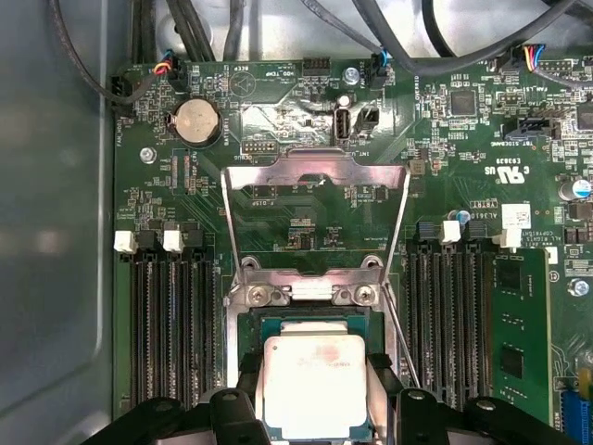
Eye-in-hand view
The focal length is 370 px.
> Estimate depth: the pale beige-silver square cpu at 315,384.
Approximately 6.0 inches.
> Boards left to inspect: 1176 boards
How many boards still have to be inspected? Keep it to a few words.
1176 boards
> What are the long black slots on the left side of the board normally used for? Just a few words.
Holding computer memory modules
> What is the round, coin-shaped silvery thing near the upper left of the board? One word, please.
Battery
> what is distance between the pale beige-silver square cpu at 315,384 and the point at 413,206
Approximately 3.5 inches.
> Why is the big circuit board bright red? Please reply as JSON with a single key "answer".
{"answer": "The circuit board is not red; it is green."}
